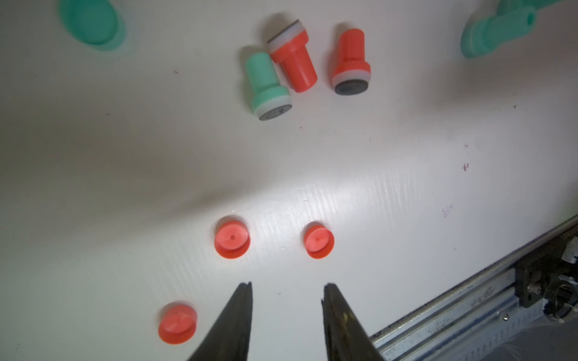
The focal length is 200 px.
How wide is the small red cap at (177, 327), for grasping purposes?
2.7 centimeters.

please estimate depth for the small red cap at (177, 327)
15.8 centimeters.

